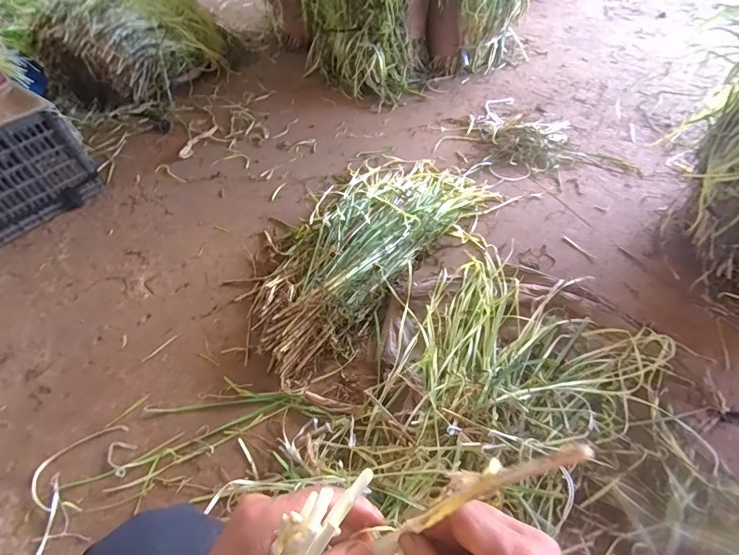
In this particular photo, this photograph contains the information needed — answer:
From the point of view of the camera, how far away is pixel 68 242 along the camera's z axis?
48.79 inches

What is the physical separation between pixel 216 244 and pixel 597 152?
1.263m

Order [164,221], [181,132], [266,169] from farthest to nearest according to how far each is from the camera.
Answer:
[181,132]
[266,169]
[164,221]

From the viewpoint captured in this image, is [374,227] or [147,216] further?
[147,216]

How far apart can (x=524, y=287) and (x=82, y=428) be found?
102.4cm

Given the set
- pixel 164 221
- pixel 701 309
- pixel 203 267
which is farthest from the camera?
pixel 164 221

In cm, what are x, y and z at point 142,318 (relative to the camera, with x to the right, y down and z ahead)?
(-58.3, 10.4, 102.5)

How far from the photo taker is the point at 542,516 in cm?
66.3

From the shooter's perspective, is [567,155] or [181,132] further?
[181,132]

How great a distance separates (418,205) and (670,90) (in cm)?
126.9

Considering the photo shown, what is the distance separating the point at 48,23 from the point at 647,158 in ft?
7.444

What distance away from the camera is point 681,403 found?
76.3 cm

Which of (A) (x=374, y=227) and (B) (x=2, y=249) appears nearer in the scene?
(A) (x=374, y=227)

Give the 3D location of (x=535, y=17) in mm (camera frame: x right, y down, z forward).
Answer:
(905, -1421, 2182)

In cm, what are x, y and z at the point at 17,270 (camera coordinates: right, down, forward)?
(-103.2, -2.0, 117.2)

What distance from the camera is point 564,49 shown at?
6.194 ft

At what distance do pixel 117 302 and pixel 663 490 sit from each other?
126.6cm

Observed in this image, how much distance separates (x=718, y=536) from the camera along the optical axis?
0.638 meters

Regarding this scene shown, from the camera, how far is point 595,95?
158.9 cm

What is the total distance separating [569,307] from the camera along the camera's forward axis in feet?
2.990

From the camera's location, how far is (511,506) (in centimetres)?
65.8

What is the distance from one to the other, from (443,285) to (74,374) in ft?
2.938

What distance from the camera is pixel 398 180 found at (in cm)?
131.4
